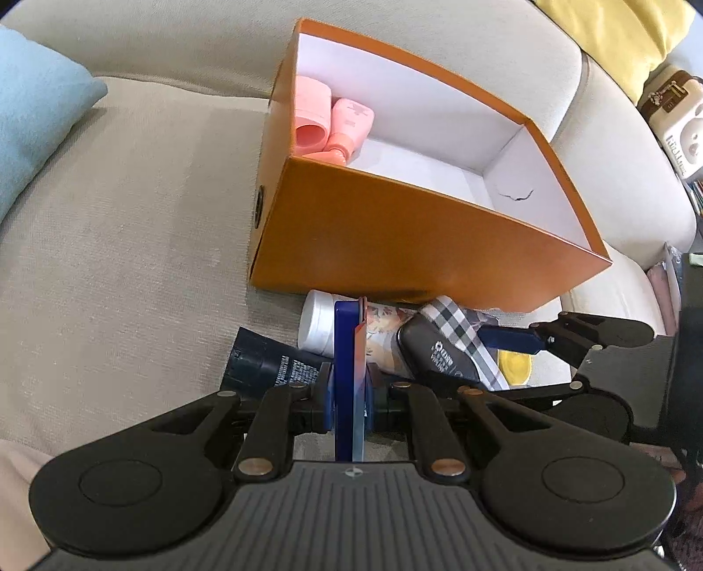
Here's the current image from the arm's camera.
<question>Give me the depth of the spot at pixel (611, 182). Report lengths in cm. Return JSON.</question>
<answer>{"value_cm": 48.2}</answer>
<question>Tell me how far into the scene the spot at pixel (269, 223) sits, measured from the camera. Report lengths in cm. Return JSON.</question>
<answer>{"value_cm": 16.9}</answer>
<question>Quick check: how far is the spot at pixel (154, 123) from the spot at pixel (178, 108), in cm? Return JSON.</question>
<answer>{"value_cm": 3.6}</answer>
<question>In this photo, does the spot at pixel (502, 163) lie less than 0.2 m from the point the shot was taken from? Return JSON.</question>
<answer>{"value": false}</answer>
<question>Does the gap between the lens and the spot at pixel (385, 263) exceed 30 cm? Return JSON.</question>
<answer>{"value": false}</answer>
